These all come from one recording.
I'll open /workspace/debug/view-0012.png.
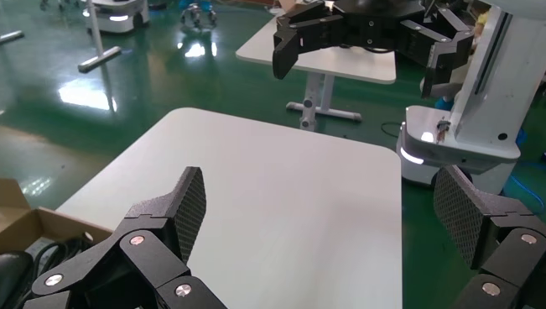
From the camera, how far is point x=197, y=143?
From the lens, point x=197, y=143 is about 86.2 cm away.
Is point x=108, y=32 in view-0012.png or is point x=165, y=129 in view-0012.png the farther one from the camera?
Of point x=108, y=32 in view-0012.png and point x=165, y=129 in view-0012.png, the one with the larger depth is point x=108, y=32 in view-0012.png.
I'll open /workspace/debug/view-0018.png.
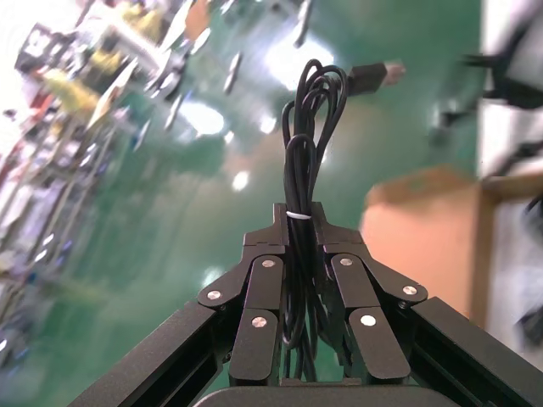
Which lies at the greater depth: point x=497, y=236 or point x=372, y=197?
Out of point x=497, y=236 and point x=372, y=197, the one further from the camera is point x=372, y=197.
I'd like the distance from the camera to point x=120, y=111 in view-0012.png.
The distance between the lens and point x=120, y=111 in view-0012.png is 249.3 cm.
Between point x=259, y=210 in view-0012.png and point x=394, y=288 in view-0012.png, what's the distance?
distance from point x=259, y=210 in view-0012.png to point x=394, y=288 in view-0012.png is roughly 26.9 cm
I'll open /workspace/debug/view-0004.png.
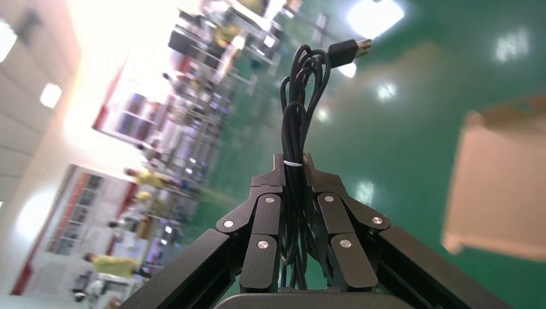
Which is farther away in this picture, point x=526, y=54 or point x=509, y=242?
Checking point x=526, y=54 against point x=509, y=242, the farther from the camera turns out to be point x=526, y=54.
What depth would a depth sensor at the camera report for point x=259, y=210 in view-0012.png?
Measured from the camera, point x=259, y=210 in view-0012.png is 68.0 cm away.
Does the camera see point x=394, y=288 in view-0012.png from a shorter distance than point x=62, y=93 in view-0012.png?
yes
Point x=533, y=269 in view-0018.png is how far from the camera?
Measured from the camera, point x=533, y=269 in view-0018.png is 44.3 cm away.
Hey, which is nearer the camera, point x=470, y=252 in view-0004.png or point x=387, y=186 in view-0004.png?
Of point x=470, y=252 in view-0004.png and point x=387, y=186 in view-0004.png, the shallower in depth is point x=470, y=252 in view-0004.png.
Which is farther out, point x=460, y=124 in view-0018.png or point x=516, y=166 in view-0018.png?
Between point x=460, y=124 in view-0018.png and point x=516, y=166 in view-0018.png, the object deeper in the scene is point x=460, y=124 in view-0018.png.
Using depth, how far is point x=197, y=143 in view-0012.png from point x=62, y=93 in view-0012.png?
The distance from point x=197, y=143 in view-0012.png to point x=62, y=93 in view-0012.png is 227.0 cm.
